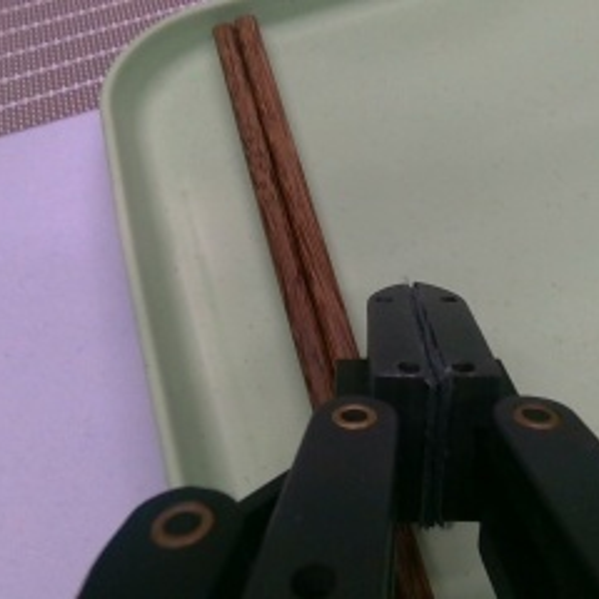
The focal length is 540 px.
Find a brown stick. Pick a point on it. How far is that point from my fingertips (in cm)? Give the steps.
Where the fingertips would meet: at (401, 335), depth ≈ 11.4 cm
Brown stick: at (298, 233), depth ≈ 13.1 cm
Ahead = object depth − fingertip depth = 13.1 − 11.4 = 1.7 cm
Right of the fingertips ≈ -2.3 cm
Down from the fingertips ≈ -2.3 cm
Distance = √(ahead² + right² + down²) = √(1.7² + (-2.3)² + (-2.3)²) = 3.7 cm
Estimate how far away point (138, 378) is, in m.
0.122
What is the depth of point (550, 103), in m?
0.150
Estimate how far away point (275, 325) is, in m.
0.124
